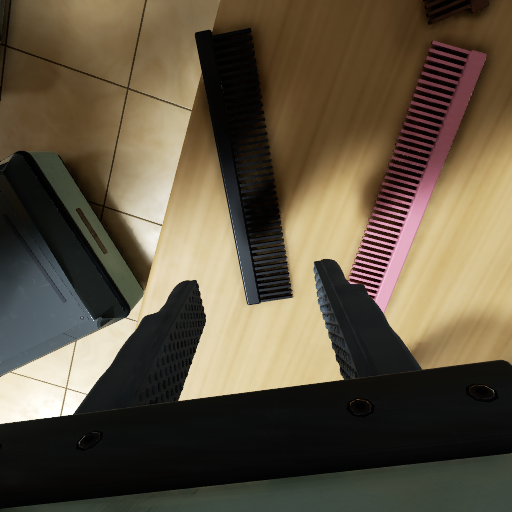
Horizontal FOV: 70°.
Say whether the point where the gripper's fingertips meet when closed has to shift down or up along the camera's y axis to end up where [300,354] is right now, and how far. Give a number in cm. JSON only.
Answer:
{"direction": "down", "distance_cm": 5.4}

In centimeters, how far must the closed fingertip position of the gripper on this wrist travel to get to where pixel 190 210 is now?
8.3

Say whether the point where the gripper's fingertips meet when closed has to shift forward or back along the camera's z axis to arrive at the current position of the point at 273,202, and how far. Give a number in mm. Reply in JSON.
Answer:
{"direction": "forward", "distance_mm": 49}

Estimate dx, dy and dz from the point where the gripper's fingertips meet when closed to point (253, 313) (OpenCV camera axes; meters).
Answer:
(-0.003, 0.022, 0.072)

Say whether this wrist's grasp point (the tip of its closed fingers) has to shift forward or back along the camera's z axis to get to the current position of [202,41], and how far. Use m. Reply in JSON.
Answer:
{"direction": "forward", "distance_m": 0.019}

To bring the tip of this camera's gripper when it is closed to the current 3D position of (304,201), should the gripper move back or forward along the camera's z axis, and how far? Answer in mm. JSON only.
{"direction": "forward", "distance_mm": 48}

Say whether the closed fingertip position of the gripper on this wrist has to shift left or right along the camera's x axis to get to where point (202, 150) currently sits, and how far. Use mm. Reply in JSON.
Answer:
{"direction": "left", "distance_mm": 35}

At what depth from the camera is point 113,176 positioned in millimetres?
1065

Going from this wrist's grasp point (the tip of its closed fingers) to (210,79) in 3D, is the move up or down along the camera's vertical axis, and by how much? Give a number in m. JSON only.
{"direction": "up", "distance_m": 0.121}

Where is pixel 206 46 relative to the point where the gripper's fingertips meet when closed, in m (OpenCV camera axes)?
(-0.029, -0.137, 0.020)

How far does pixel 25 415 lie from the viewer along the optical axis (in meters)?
1.329

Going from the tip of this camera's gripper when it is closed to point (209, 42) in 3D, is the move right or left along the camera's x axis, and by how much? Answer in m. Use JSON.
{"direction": "left", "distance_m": 0.027}

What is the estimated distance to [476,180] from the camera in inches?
8.88

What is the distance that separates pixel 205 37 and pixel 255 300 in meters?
0.163

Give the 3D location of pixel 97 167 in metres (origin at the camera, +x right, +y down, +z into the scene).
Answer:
(-0.463, -0.259, 1.058)

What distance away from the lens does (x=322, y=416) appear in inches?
2.50

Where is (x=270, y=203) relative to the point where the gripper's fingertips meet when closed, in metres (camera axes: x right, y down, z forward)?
(0.008, -0.052, 0.049)

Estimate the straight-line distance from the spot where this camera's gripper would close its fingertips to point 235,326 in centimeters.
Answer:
8.4
